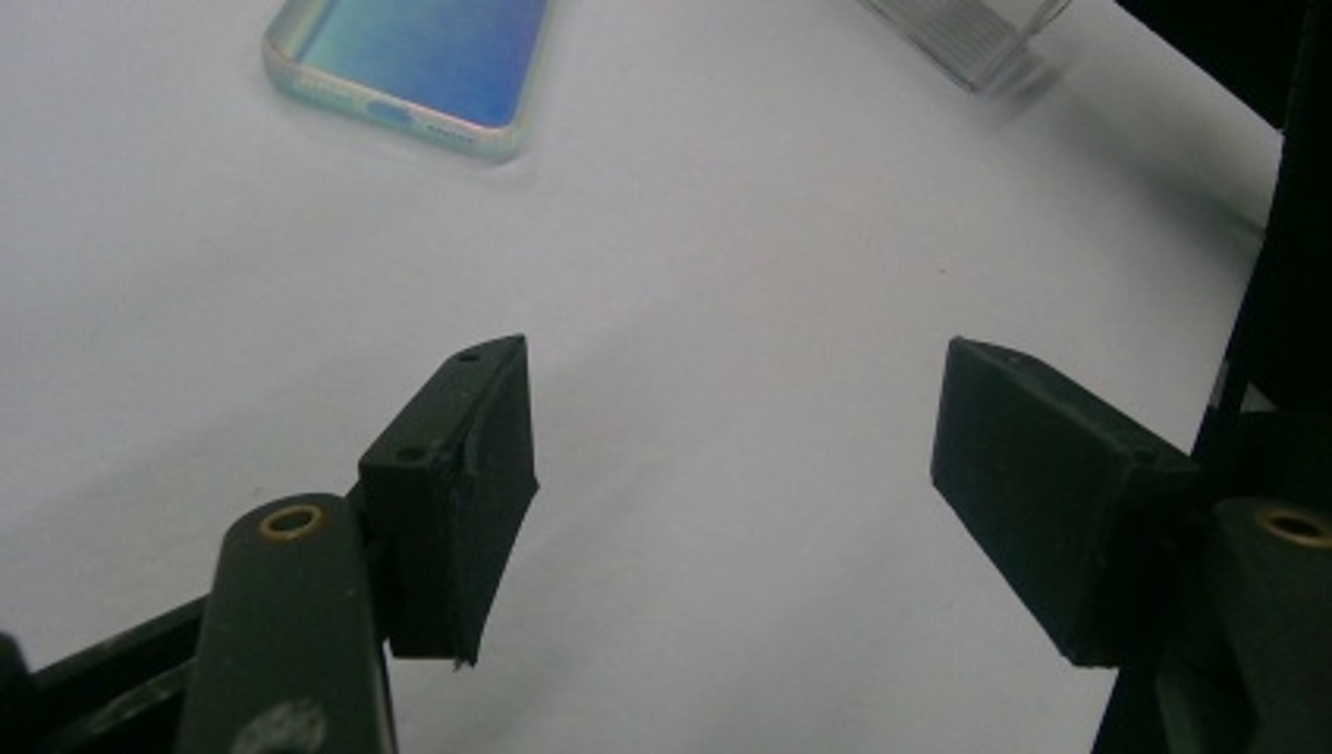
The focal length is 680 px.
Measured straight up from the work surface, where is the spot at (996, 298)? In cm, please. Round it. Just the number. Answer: 0
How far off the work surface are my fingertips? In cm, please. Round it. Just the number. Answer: 6
